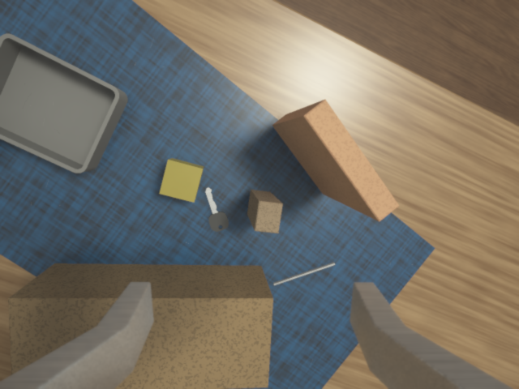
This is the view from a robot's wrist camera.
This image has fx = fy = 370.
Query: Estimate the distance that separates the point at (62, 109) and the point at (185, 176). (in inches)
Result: 5
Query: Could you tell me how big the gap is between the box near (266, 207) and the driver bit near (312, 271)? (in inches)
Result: 3
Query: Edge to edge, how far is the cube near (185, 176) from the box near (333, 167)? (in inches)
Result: 3
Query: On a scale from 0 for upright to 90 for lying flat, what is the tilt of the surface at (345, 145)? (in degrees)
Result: 90
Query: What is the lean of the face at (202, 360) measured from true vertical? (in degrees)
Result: 90
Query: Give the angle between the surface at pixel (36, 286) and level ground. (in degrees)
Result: 90
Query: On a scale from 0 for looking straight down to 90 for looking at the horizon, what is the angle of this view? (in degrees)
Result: 11
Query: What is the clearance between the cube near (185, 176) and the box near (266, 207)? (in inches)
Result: 2
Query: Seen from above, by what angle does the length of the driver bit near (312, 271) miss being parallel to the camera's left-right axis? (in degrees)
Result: 17
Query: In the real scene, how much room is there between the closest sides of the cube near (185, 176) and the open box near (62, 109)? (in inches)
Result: 2
